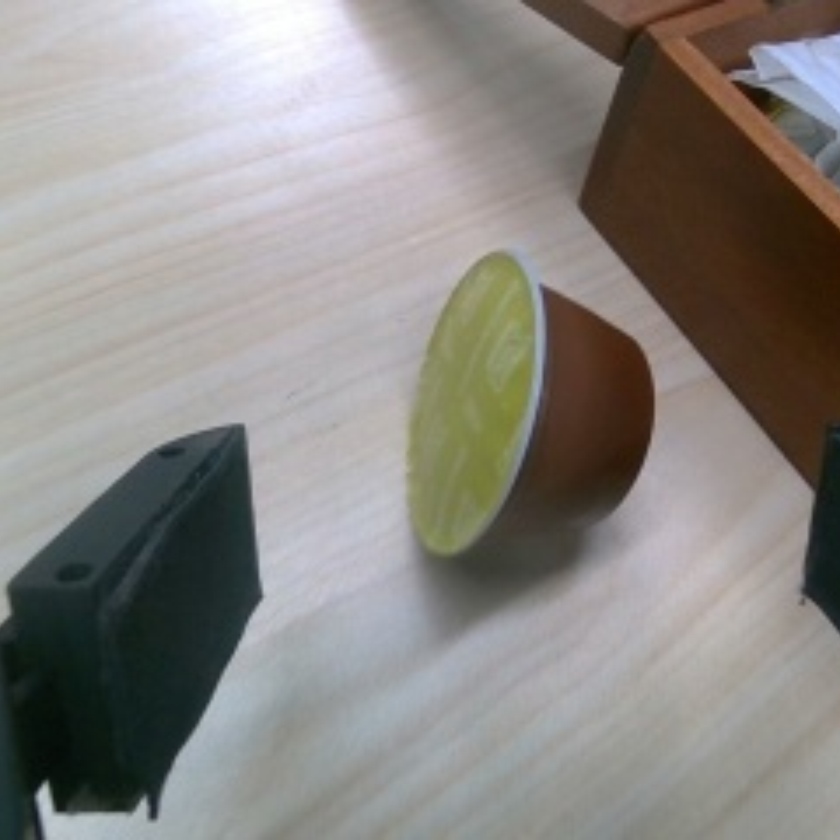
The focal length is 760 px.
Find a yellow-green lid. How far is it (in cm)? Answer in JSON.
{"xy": [488, 344], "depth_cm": 12.4}
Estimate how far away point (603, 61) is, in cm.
21.9
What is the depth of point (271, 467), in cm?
15.2
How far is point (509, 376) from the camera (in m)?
0.116
